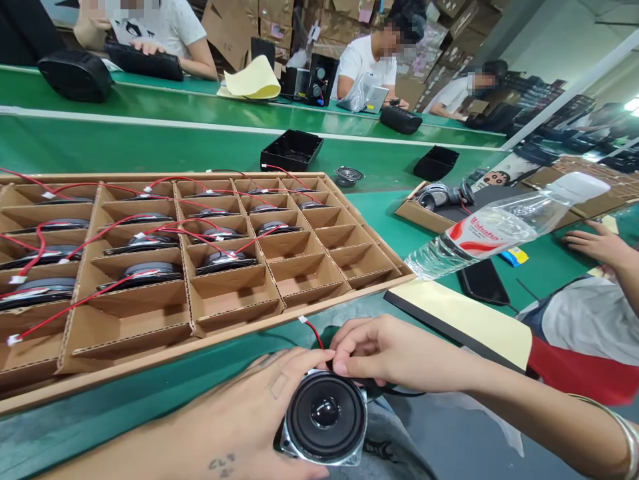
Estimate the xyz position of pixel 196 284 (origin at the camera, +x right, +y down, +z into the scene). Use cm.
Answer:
(-11.9, 5.6, 19.7)

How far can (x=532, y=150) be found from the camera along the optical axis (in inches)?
18.50

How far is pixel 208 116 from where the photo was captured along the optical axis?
1283mm

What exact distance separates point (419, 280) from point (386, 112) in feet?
4.331

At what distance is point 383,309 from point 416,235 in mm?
231

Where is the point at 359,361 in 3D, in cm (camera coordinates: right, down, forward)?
(3.4, 13.7, 17.6)

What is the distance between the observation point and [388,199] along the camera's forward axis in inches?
20.34

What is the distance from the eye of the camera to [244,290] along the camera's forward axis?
0.254m

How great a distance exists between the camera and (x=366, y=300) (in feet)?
0.952

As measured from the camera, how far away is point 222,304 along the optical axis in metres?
0.239

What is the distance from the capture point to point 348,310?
0.270m

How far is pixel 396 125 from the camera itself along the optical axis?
3.565ft

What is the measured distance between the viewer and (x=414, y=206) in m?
0.424

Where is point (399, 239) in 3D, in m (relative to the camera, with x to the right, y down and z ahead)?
(0.162, -0.002, 0.423)

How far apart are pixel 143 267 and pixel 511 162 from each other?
768 millimetres
